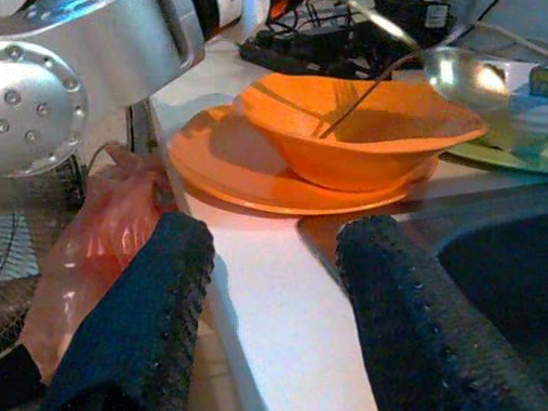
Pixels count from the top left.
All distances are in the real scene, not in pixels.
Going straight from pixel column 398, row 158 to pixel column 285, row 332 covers 13.6 cm.
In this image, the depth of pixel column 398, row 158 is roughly 28.4 cm.
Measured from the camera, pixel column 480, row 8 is 71.5 cm away.
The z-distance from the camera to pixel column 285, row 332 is 21.8 cm.
